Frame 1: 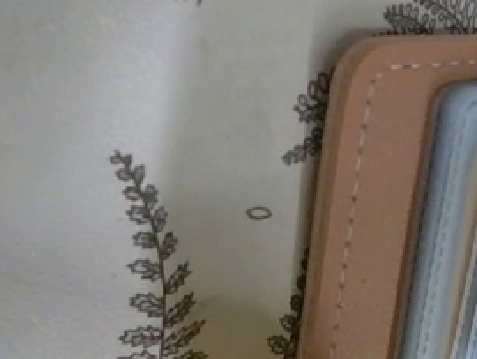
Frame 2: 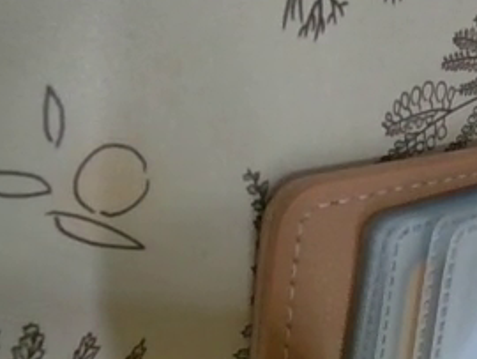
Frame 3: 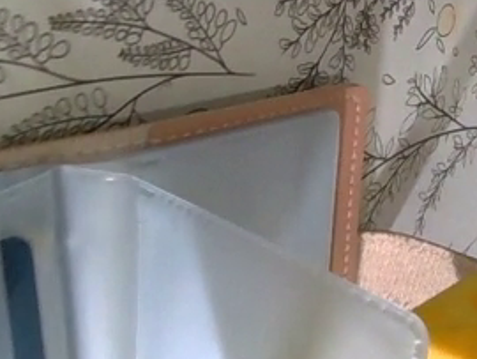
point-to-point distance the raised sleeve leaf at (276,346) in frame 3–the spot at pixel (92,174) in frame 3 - 4 cm
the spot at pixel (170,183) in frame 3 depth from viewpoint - 12 cm
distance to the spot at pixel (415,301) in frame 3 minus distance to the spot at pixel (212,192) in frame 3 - 5 cm
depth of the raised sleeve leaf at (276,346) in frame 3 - 9 cm
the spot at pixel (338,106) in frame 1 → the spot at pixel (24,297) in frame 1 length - 4 cm
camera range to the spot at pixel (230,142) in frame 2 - 7 cm
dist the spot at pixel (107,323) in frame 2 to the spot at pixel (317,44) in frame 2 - 4 cm
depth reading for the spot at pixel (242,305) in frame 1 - 8 cm
